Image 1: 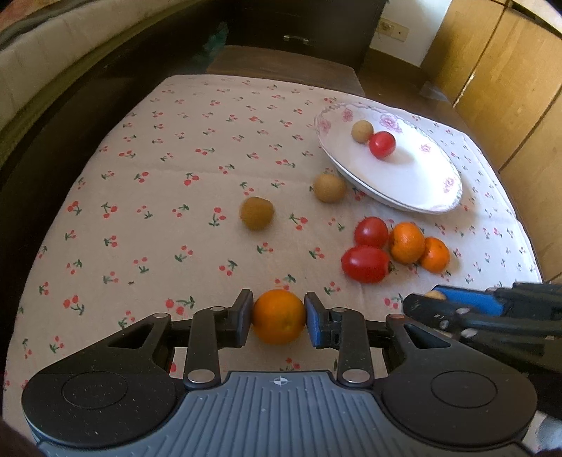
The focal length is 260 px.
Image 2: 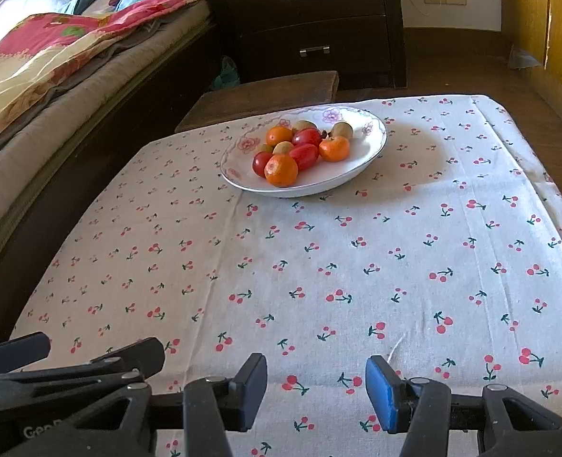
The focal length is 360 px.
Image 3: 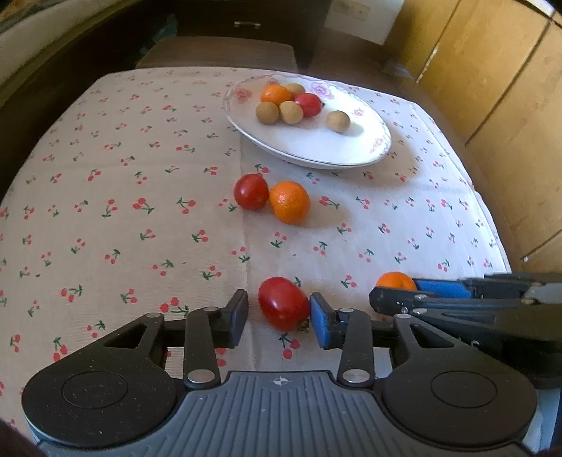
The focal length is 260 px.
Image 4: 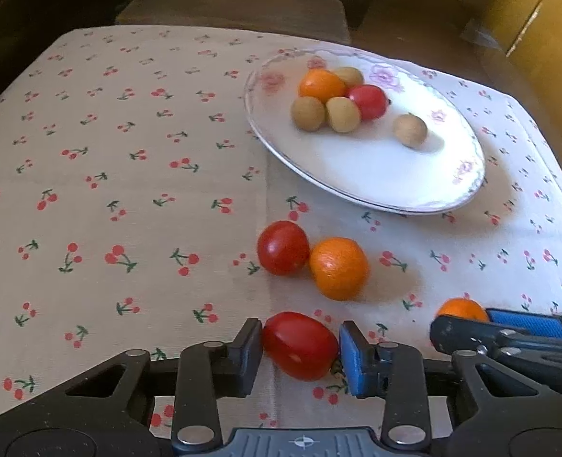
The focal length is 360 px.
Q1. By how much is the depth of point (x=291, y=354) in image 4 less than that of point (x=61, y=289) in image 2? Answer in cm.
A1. 21.3

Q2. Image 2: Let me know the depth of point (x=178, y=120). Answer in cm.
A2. 80.2

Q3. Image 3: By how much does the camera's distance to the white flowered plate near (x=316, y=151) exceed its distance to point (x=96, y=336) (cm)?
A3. 12.7

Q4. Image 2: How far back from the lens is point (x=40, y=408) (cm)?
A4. 8.4

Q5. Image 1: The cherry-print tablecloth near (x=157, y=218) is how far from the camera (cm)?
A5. 19.1

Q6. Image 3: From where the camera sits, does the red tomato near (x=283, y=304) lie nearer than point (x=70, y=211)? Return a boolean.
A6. True

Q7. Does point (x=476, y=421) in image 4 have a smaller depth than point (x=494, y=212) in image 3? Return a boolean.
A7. True

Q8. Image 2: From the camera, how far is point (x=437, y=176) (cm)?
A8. 33.3

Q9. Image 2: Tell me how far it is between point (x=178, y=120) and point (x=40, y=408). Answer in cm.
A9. 80.2

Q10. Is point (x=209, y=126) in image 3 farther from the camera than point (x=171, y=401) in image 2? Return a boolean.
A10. True

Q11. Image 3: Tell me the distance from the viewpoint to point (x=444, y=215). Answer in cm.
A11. 26.0

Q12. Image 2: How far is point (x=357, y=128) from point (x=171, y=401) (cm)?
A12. 38.6

